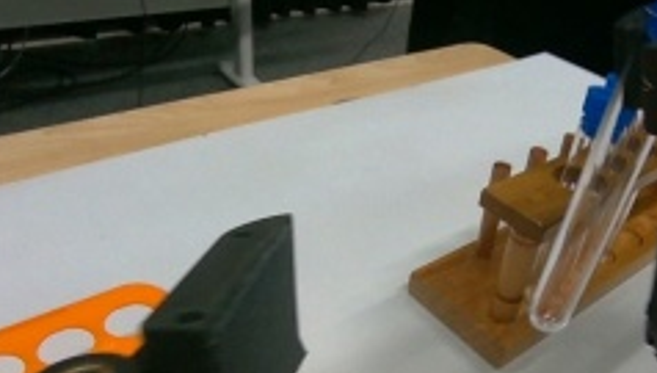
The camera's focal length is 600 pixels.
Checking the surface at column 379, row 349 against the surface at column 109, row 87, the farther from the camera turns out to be the surface at column 109, row 87.
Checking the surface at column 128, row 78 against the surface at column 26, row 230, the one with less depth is the surface at column 26, row 230.
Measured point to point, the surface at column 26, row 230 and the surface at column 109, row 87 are 170 cm apart.
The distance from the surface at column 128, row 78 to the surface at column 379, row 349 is 188 cm.
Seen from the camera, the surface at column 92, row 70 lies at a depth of 204 cm.
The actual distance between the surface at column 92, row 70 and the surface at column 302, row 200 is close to 183 cm.
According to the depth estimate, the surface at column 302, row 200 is 39 cm from the camera.
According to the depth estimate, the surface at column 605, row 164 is 15 cm from the camera.
